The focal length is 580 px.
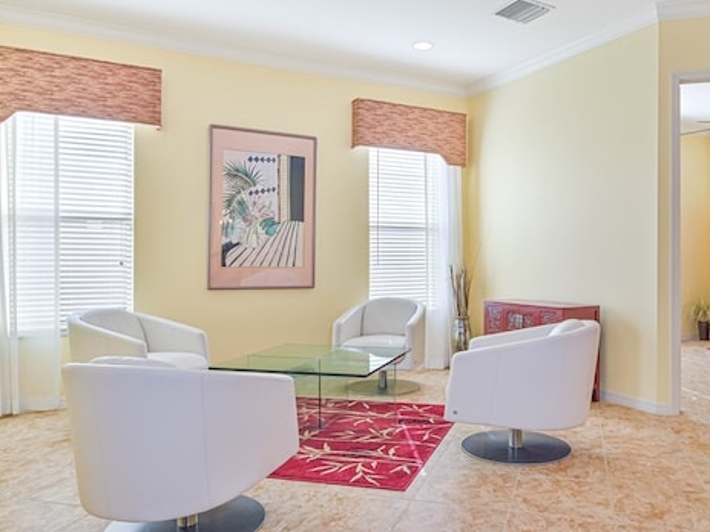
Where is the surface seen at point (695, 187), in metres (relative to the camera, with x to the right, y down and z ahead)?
(5.08, -1.17, 8.18)

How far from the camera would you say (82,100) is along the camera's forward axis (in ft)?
15.3

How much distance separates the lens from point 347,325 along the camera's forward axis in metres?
5.15

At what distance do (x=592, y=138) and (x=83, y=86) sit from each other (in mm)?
4087

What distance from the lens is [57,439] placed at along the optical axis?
12.9 feet

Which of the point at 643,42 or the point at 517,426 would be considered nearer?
the point at 517,426

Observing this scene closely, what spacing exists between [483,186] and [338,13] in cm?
247

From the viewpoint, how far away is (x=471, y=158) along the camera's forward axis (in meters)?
6.17

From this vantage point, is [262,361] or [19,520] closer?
[19,520]

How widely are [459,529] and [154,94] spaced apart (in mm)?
4089

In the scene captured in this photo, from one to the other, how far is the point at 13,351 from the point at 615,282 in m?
4.62

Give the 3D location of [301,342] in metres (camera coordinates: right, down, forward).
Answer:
(-0.49, 0.72, 5.48)

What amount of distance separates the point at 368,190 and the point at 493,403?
3166 millimetres

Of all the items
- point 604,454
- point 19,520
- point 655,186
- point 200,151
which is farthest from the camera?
point 200,151

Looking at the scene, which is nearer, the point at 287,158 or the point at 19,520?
the point at 19,520

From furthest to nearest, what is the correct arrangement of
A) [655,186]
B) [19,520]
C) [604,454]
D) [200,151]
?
[200,151]
[655,186]
[604,454]
[19,520]

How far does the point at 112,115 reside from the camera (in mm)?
4754

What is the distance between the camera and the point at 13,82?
448cm

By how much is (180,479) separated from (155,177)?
334 centimetres

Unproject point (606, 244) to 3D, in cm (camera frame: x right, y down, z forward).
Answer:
(206, -18, 455)

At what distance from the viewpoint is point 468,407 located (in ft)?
10.3

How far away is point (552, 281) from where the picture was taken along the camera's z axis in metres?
5.10

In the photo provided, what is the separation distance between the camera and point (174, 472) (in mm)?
2185
